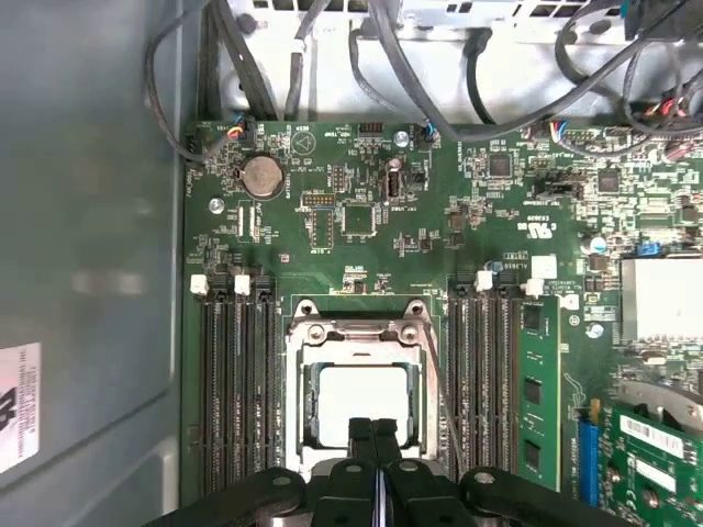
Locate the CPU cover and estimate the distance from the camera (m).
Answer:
(357, 339), 0.215 m

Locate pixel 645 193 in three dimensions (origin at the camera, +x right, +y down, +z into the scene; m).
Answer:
(0.157, -0.040, 0.228)

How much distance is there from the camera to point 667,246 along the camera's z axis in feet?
0.746

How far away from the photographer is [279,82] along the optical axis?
242 millimetres

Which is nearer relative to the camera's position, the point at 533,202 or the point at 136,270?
the point at 136,270

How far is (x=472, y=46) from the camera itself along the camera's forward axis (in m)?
0.236

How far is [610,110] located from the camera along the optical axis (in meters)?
0.243

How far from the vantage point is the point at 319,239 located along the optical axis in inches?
8.77

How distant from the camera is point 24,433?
0.369 feet

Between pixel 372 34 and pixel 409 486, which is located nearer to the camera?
pixel 409 486

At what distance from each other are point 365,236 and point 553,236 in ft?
0.322

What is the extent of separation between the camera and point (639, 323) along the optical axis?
0.215m

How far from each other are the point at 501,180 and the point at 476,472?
16.0 centimetres

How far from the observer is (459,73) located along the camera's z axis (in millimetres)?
241

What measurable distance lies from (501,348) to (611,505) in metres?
0.086

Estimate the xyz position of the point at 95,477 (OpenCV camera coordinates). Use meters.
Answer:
(-0.086, 0.071, 0.146)

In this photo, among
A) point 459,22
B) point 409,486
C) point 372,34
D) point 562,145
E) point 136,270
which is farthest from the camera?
point 372,34

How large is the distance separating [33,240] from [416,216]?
0.163 m

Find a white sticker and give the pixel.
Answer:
(17, 407)
